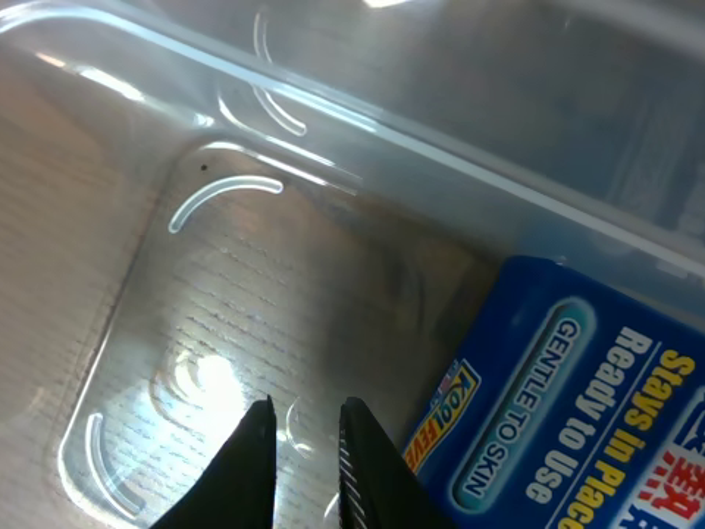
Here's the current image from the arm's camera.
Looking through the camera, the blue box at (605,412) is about 0.11 meters away.
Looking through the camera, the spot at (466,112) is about 0.12 meters away.
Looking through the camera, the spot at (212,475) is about 0.06 meters away.
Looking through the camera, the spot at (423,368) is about 0.12 meters away.
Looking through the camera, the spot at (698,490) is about 0.12 meters away.
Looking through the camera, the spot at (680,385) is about 0.11 meters away.
